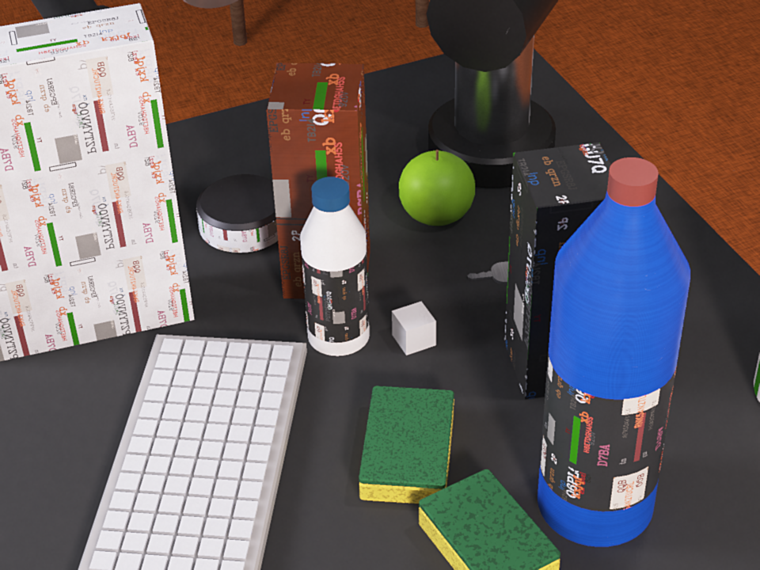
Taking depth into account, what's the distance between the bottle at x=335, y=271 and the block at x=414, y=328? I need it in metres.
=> 0.09 meters.
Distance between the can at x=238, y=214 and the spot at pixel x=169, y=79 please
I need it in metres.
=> 1.57 meters.
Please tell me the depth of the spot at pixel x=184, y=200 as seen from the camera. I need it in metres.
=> 1.38 meters.
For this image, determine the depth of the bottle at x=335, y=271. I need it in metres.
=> 1.15 meters.
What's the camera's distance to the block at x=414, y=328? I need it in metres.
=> 1.19 meters.
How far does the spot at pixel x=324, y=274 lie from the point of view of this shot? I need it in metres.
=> 1.15 meters.
